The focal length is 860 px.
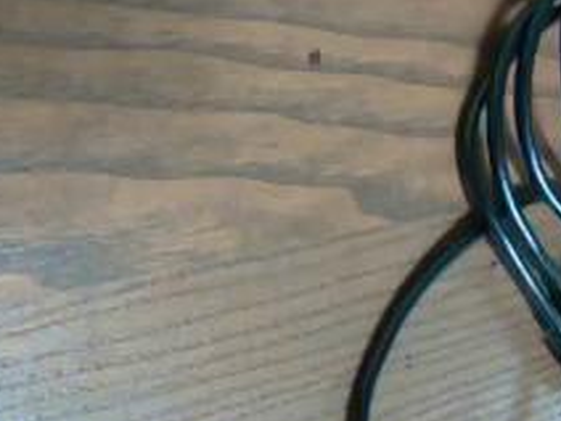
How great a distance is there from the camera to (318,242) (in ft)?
0.680

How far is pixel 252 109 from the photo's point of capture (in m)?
0.193

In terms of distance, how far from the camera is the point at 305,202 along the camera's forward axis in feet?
0.670

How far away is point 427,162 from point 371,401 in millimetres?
62

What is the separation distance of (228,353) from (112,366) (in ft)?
0.091

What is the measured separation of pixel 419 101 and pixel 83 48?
0.093 meters

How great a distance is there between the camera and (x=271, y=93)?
196 mm

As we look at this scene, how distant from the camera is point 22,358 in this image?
0.168 meters

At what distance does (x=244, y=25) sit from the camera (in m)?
0.191

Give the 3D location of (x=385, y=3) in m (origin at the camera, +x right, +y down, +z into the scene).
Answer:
(0.026, -0.052, 0.214)

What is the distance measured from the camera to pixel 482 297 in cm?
24.2

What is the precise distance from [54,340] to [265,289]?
0.165 ft

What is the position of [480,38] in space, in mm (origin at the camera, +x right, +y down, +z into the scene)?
(55, -48, 234)

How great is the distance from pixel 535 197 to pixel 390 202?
0.051 m

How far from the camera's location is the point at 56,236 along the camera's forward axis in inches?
6.69

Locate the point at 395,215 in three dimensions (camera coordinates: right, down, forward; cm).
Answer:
(2.9, 0.1, 22.1)

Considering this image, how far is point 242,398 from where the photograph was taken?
19.8cm

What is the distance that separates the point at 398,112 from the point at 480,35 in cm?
3.7
